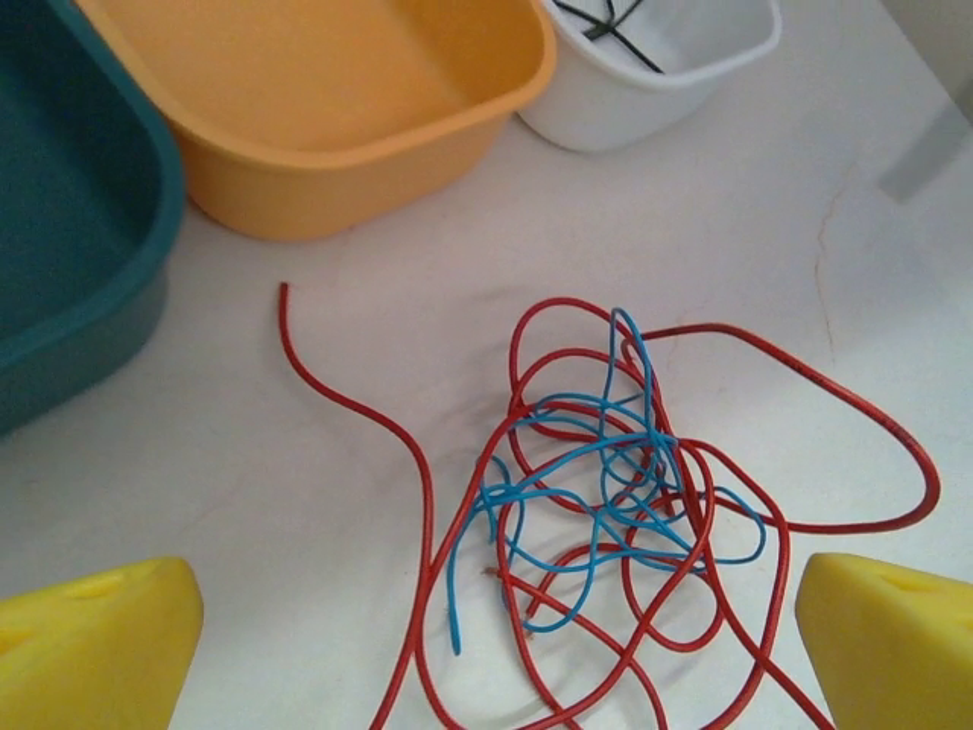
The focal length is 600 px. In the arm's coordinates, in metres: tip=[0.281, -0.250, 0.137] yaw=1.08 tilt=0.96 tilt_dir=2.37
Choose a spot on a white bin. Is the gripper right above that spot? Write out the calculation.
White bin: at (602, 102)
Going straight down, the gripper lands at: (360, 622)
Offset right in the image ≈ 0.082 m
Offset up in the image ≈ 0.217 m
Image right, in the arm's axes = (cos(yaw), sin(yaw)) = (cos(1.08), sin(1.08)) = (0.471, 0.882)
Image up, in the arm's axes = (-sin(yaw), cos(yaw)) = (-0.882, 0.471)
Move = offset right * image right + offset up * image up = 0.082 * (0.471, 0.882) + 0.217 * (-0.882, 0.471) = (-0.153, 0.175) m
New position = tip + move = (0.281, -0.250) + (-0.153, 0.175) = (0.128, -0.075) m
Distance to move = sqrt((-0.153)^2 + 0.175^2) = 0.232 m
Lined up (within 0.02 m)? 0.232 >= 0.02, so no
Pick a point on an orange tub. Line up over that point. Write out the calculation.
Orange tub: at (320, 114)
Going straight down, the gripper lands at: (360, 622)
Offset right in the image ≈ -0.038 m
Offset up in the image ≈ 0.207 m
Image right, in the arm's axes = (cos(yaw), sin(yaw)) = (cos(1.08), sin(1.08)) = (0.471, 0.882)
Image up, in the arm's axes = (-sin(yaw), cos(yaw)) = (-0.882, 0.471)
Move = offset right * image right + offset up * image up = -0.038 * (0.471, 0.882) + 0.207 * (-0.882, 0.471) = (-0.200, 0.064) m
New position = tip + move = (0.281, -0.250) + (-0.200, 0.064) = (0.081, -0.186) m
Distance to move = sqrt((-0.200)^2 + 0.064^2) = 0.210 m
Lined up to begin with (within 0.02 m)? 0.210 >= 0.02, so no
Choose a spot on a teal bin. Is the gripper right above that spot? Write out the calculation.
Teal bin: at (93, 193)
Going straight down, the gripper lands at: (360, 622)
Offset right in the image ≈ -0.109 m
Offset up in the image ≈ 0.139 m
Image right, in the arm's axes = (cos(yaw), sin(yaw)) = (cos(1.08), sin(1.08)) = (0.471, 0.882)
Image up, in the arm's axes = (-sin(yaw), cos(yaw)) = (-0.882, 0.471)
Move = offset right * image right + offset up * image up = -0.109 * (0.471, 0.882) + 0.139 * (-0.882, 0.471) = (-0.174, -0.031) m
New position = tip + move = (0.281, -0.250) + (-0.174, -0.031) = (0.107, -0.281) m
Distance to move = sqrt((-0.174)^2 + (-0.031)^2) = 0.177 m
Lined up (within 0.02 m)? 0.177 >= 0.02, so no
